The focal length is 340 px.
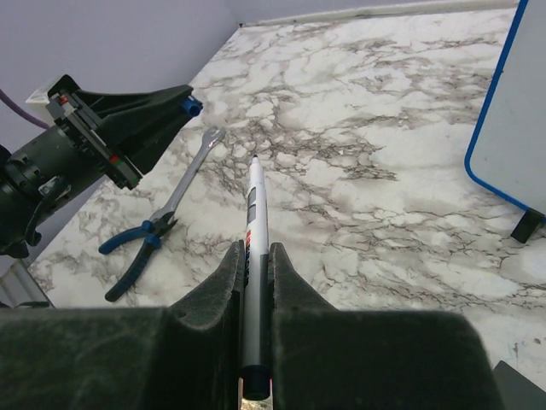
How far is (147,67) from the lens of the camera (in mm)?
729

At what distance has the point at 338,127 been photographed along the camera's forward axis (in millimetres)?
484

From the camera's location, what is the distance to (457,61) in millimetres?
459

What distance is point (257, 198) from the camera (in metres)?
0.167

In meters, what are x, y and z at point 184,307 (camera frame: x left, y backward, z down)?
(0.022, -0.080, 0.024)

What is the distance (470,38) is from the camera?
47.5cm

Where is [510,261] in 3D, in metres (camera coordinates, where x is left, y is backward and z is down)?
(-0.211, -0.297, 0.049)

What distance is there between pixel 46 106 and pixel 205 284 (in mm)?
283

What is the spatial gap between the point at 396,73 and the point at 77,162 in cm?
44.1

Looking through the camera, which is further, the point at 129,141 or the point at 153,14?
the point at 153,14

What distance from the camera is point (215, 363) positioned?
0.064 metres

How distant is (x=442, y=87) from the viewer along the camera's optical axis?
445 mm

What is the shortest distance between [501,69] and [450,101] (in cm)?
15.9

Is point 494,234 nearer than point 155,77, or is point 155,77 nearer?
point 494,234

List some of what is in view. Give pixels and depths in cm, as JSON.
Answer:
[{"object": "white marker", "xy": [255, 213], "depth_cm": 15.9}, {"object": "wrench", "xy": [193, 166], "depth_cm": 57.1}]

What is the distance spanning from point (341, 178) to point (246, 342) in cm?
35.2

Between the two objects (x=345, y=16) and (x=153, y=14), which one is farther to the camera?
(x=153, y=14)

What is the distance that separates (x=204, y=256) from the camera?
0.453m
